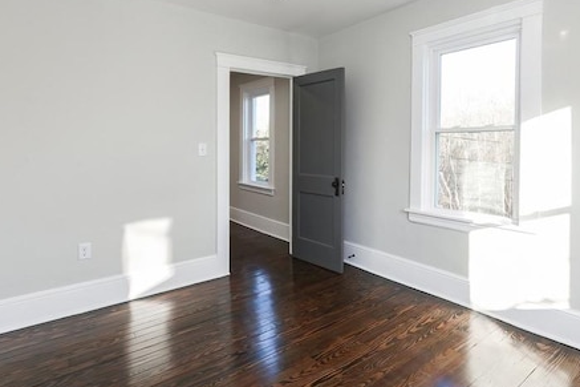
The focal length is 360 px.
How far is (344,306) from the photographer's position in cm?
293

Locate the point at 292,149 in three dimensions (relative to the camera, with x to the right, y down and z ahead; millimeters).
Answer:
(54, -521, 4173)

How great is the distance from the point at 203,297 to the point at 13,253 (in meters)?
1.36

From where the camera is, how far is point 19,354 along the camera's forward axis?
255cm

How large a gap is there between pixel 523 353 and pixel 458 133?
1630 mm

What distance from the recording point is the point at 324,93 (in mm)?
3649

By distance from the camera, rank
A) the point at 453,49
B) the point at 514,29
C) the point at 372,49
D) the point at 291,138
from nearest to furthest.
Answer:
the point at 514,29 → the point at 453,49 → the point at 372,49 → the point at 291,138

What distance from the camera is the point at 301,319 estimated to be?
9.05 ft

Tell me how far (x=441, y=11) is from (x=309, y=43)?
5.56 feet

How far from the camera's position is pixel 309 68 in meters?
4.14

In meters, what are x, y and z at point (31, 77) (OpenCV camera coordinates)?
(-1.83, -0.85, 2.76)

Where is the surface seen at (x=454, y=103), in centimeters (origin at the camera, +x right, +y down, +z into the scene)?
(140, -77, 285)

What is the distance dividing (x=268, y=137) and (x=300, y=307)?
2889 mm

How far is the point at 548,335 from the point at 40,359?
126 inches

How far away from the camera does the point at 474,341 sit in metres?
2.33

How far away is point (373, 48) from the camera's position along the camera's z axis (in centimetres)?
343

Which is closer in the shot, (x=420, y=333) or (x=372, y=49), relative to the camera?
(x=420, y=333)

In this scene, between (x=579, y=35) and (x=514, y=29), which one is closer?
(x=579, y=35)

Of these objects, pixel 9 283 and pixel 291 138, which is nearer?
pixel 9 283

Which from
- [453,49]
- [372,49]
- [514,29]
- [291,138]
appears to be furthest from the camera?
[291,138]

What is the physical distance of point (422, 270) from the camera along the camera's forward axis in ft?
10.3

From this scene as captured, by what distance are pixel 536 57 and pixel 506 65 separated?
27cm

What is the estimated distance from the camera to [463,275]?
2819 millimetres
